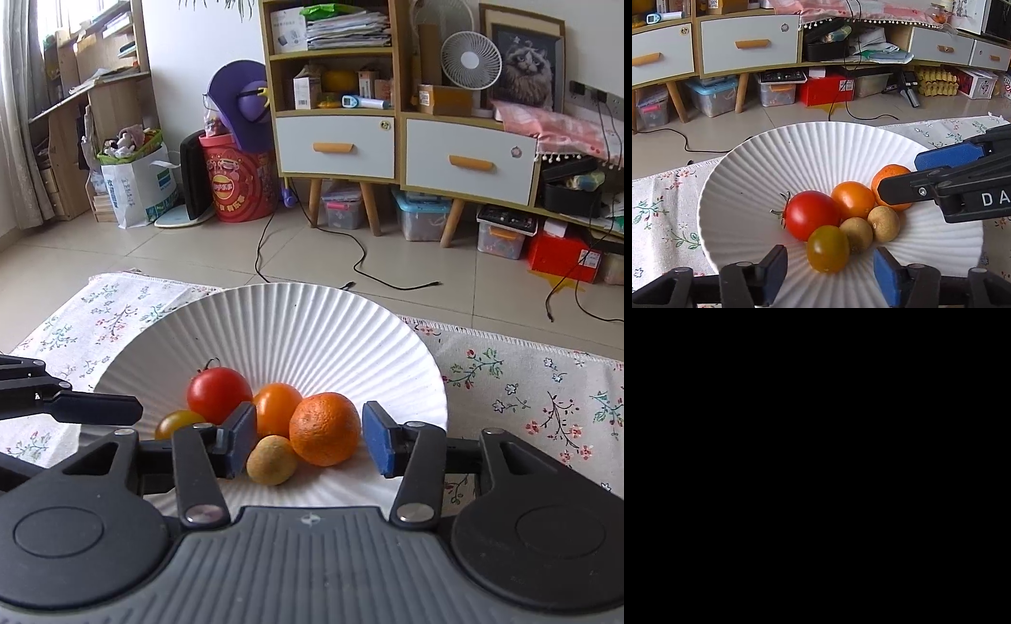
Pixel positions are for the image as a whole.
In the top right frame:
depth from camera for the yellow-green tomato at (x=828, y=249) 162 mm
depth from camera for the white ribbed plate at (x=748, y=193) 210 mm
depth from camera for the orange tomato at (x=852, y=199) 205 mm
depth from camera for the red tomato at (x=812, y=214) 185 mm
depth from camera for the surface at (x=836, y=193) 212 mm
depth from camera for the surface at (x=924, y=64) 1274 mm
